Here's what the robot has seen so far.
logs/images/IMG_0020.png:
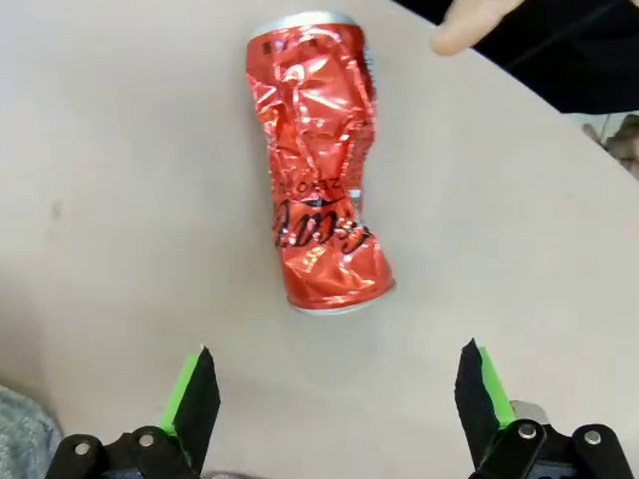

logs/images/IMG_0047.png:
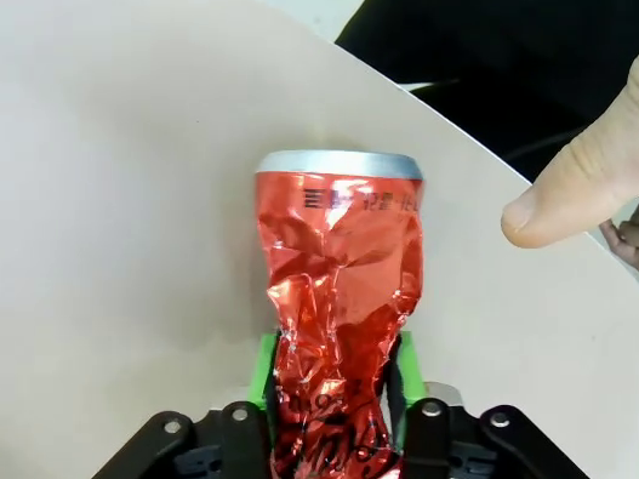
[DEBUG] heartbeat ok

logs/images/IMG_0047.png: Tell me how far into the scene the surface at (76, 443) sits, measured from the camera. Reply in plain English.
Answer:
The camera sees the surface at (76, 443) at a depth of 14.2 centimetres.
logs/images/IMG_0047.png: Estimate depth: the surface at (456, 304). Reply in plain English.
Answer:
In camera coordinates, the surface at (456, 304) has a depth of 18.1 centimetres.
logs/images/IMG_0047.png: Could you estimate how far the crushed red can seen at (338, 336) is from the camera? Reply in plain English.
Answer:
Looking through the camera, the crushed red can seen at (338, 336) is about 12.3 centimetres away.
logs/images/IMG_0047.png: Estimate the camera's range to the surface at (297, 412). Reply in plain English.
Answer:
The depth of the surface at (297, 412) is 12.3 centimetres.
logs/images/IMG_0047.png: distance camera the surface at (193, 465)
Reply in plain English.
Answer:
The depth of the surface at (193, 465) is 9.4 centimetres.
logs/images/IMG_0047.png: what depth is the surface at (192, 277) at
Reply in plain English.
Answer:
The estimated depth of the surface at (192, 277) from the camera is 14.9 centimetres.
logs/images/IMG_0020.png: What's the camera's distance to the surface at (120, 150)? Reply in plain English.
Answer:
The depth of the surface at (120, 150) is 19.8 centimetres.
